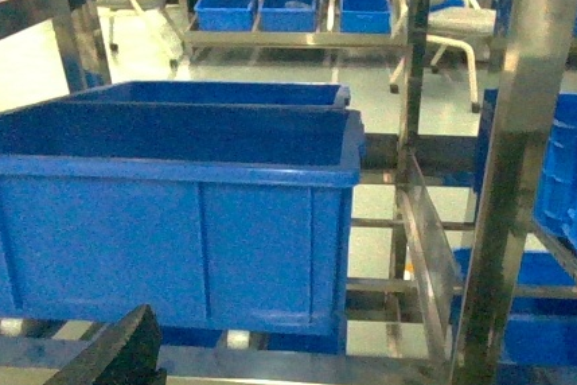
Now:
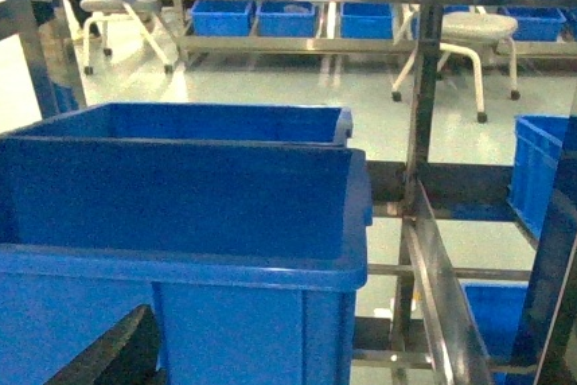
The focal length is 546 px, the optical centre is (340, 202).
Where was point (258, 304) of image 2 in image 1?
[277, 200]
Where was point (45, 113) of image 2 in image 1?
[76, 90]
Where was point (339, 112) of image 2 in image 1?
[339, 87]
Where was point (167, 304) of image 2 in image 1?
[207, 201]
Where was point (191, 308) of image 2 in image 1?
[226, 204]
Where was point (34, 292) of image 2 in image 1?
[105, 194]
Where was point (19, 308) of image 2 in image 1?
[92, 208]
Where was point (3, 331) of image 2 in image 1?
[78, 228]
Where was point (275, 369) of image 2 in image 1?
[289, 254]
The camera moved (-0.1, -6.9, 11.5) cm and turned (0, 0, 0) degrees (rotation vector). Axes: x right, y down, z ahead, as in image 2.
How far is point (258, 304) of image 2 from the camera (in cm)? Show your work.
Match in image 1: (277, 200)
Lens distortion: small
Without the rotation = (277, 200) rotated by (0, 0, 0) degrees = (277, 200)
Parallax in y = 200 - 304 = -104 px
Pixels from centre = 200 - 202 = -2 px
Depth = (focal length × move down - pixels from centre × move ahead) / parallax = (546 × (-6.9) - (-2) × 11.5) / (-104) = (-3767.4 - (-23)) / (-104) = -3744.4 / (-104) = 36.0 cm
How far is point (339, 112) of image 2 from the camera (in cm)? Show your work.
Match in image 1: (339, 87)
Lens distortion: small
Without the rotation = (339, 87) rotated by (0, 0, 0) degrees = (339, 87)
Parallax in y = 87 - 112 = -25 px
Pixels from centre = 87 - 202 = -115 px
Depth = (focal length × move down - pixels from centre × move ahead) / parallax = (546 × (-6.9) - (-115) × 11.5) / (-25) = (-3767.4 - (-1322.5)) / (-25) = -2444.9 / (-25) = 97.8 cm
